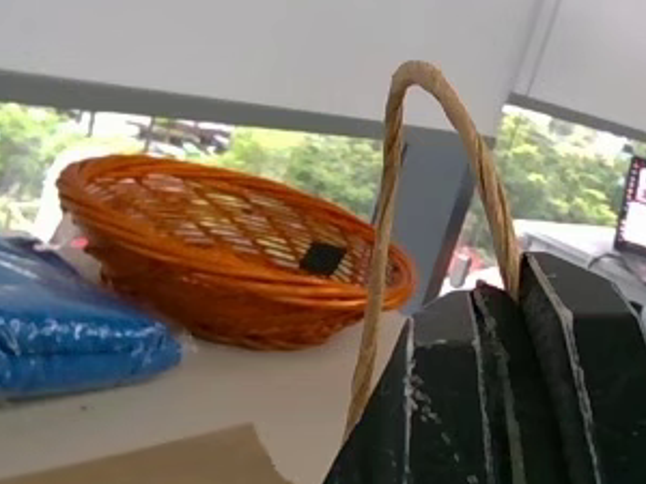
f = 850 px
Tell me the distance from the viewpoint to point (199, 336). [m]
0.605 meters.

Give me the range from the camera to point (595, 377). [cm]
6.5 centimeters.

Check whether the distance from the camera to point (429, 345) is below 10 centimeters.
Yes.

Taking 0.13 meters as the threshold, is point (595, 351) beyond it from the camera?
No.

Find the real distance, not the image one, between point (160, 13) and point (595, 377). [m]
0.892 meters.

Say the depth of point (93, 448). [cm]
44.8 centimeters.

